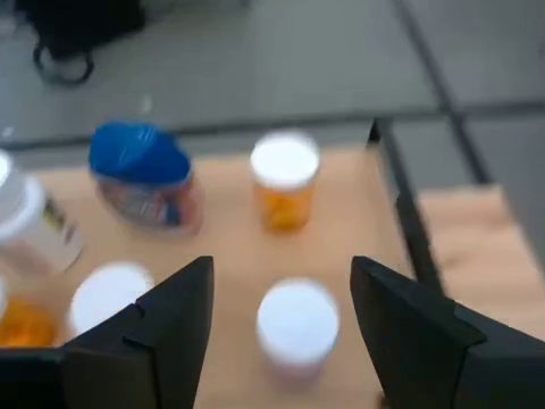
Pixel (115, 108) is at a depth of 1.91 m.
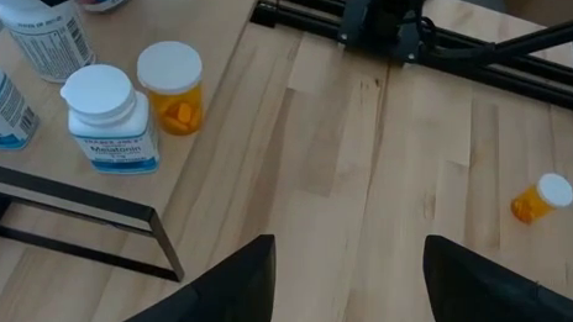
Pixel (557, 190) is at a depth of 0.46 m.
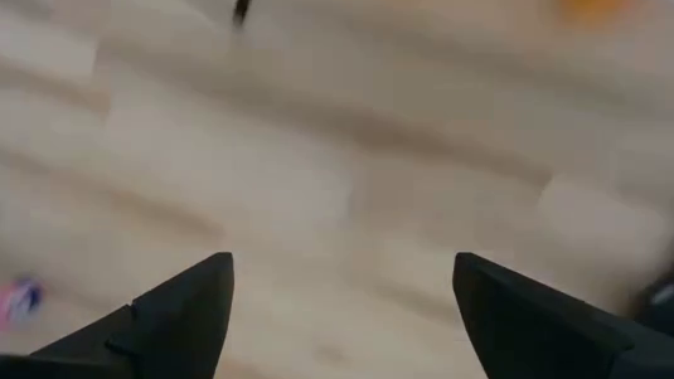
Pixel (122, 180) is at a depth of 0.39 m.
